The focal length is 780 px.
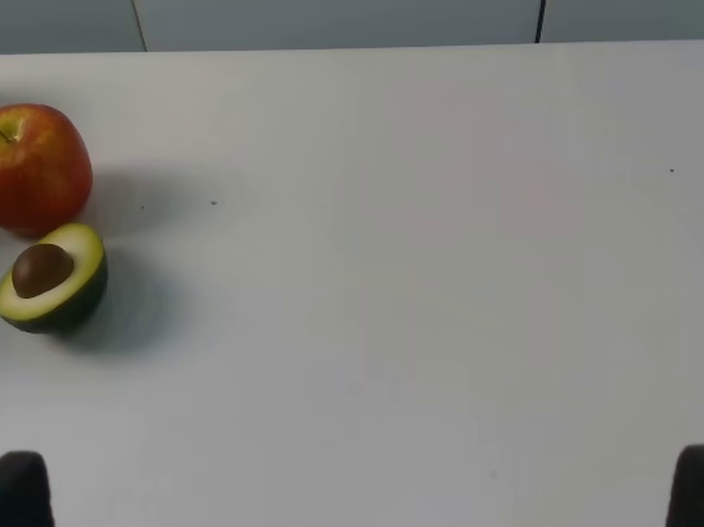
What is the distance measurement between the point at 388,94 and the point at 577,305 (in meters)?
0.246

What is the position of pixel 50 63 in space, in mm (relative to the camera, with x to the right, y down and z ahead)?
(-262, -174, 683)

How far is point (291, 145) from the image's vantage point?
1.928ft

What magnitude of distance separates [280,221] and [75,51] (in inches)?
17.18

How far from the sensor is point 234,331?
46.7 cm

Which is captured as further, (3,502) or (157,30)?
(157,30)

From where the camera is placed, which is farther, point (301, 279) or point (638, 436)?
point (301, 279)

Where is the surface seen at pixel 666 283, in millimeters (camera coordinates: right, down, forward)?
(187, 12, 477)

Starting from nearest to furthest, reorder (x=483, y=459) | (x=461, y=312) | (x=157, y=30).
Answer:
(x=483, y=459), (x=461, y=312), (x=157, y=30)

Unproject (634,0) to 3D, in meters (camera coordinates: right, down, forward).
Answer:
(0.260, -0.243, 0.744)

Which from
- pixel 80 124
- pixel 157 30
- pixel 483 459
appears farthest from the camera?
pixel 157 30

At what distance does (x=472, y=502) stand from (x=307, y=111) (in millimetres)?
342

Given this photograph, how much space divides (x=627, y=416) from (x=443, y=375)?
0.317ft

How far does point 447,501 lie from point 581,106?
0.342 metres

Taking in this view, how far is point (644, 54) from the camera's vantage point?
64.4cm

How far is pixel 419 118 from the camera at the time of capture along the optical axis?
60.2cm

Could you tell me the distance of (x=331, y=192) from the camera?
0.549 metres

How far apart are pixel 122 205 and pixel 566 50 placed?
0.377 metres

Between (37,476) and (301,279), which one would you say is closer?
(37,476)

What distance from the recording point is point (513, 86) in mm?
624

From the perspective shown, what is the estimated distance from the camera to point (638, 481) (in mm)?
389

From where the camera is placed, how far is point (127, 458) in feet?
1.348

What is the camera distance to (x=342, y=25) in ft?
2.588
